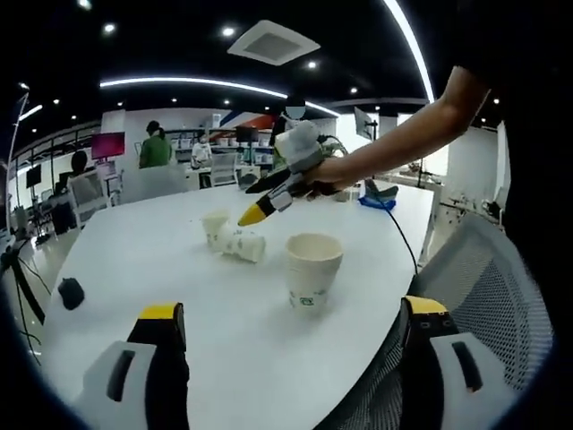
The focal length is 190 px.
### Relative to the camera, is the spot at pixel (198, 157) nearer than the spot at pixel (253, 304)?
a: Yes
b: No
b

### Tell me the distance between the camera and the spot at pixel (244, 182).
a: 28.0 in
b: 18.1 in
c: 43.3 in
c

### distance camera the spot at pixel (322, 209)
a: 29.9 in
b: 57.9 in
a

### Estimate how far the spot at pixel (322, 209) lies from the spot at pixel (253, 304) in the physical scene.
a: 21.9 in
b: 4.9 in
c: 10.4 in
a

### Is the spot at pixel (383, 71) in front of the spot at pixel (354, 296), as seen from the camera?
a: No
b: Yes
a

